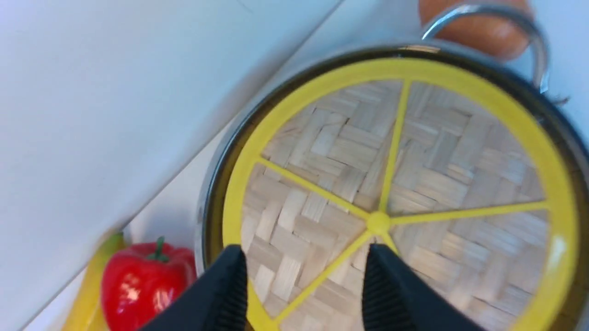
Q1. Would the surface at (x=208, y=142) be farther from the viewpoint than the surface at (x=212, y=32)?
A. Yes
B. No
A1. A. Yes

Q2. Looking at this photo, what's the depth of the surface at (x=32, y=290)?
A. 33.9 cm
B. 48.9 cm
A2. A. 33.9 cm

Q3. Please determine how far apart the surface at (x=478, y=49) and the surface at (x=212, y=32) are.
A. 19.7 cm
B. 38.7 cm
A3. A. 19.7 cm

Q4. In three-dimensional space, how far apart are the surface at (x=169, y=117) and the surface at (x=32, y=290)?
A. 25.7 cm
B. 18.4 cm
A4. B. 18.4 cm

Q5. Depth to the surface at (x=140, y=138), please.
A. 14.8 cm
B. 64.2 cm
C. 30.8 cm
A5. C. 30.8 cm

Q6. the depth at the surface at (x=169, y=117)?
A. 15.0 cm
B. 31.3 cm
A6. B. 31.3 cm

